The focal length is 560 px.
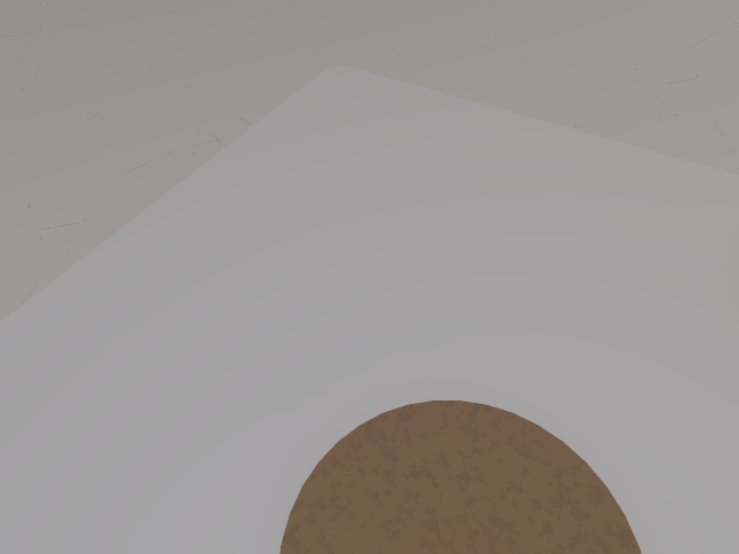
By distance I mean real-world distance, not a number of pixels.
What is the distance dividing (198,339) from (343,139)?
0.134 meters

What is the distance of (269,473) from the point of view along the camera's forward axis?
173 millimetres

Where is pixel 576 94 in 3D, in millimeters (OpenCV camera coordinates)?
(115, -101, 308)

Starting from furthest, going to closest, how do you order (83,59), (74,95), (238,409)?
(83,59), (74,95), (238,409)

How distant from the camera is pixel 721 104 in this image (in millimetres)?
295

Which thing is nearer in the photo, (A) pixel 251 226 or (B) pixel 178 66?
(A) pixel 251 226

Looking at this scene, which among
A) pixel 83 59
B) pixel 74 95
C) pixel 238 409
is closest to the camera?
pixel 238 409

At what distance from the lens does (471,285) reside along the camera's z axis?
21.9 cm

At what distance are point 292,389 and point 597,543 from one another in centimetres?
10.3

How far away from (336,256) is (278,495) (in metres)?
0.100

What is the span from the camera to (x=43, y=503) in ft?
0.556

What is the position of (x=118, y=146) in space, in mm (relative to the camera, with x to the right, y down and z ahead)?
(-133, -69, 294)

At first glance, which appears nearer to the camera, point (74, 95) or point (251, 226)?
point (251, 226)

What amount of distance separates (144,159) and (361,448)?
7.68 inches

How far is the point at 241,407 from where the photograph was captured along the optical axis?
0.617ft

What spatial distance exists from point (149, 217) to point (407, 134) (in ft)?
0.436

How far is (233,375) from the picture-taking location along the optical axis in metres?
0.197

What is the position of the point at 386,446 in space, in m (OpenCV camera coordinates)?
(0.005, 0.052, 0.173)

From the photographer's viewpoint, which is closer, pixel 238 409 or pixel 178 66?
pixel 238 409

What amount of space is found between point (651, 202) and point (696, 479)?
12.6cm

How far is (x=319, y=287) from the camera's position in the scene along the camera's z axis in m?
0.222

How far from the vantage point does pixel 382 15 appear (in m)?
0.384

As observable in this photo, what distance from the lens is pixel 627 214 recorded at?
0.242 m
